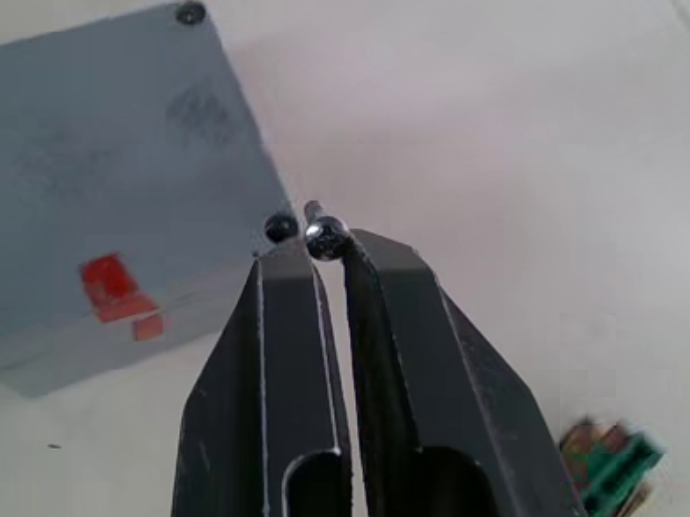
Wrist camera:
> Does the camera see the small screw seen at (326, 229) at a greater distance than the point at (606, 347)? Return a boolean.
False
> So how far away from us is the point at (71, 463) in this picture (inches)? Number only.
6.9
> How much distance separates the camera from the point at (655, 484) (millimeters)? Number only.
194
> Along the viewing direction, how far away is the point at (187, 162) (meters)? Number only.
0.154
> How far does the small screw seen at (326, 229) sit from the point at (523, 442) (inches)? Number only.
1.8
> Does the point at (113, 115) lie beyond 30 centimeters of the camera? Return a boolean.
False
